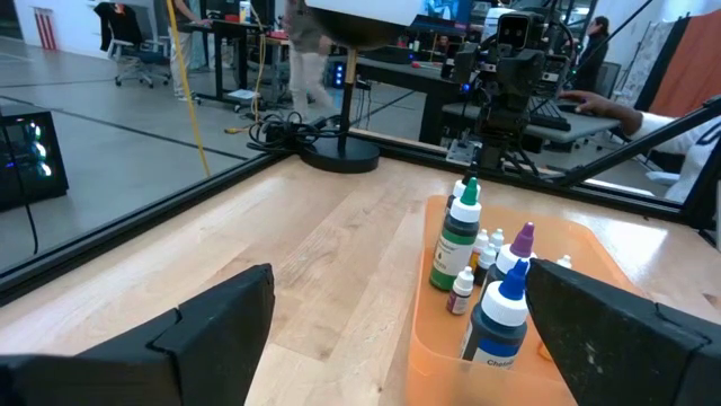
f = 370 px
Input: Straight-line distance, gripper fingertips to the green bottle at (x=461, y=244)? Round it.
Output: roughly 26 centimeters
